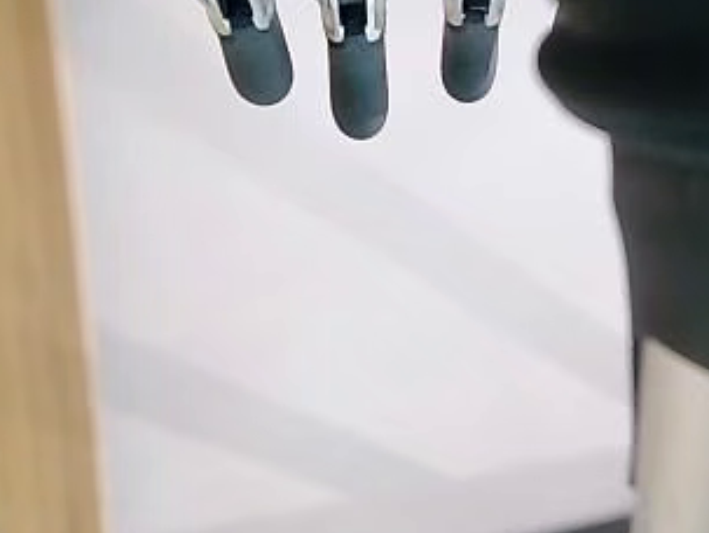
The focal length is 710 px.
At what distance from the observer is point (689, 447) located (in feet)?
0.238

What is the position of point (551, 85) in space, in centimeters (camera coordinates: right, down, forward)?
(2.0, -1.8, 7.0)

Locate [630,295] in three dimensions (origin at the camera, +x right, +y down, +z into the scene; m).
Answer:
(0.031, 0.003, 0.077)

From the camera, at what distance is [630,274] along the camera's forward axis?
2.98 inches

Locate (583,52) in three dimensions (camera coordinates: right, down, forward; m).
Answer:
(0.021, -0.020, 0.064)

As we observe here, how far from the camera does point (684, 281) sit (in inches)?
2.59

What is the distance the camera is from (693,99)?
0.185 ft

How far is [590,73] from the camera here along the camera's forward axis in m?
0.064

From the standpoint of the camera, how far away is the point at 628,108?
0.061 metres

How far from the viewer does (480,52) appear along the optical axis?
16.1cm

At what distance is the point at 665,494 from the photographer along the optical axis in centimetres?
7.7

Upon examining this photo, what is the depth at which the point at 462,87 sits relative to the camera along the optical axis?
0.174 metres
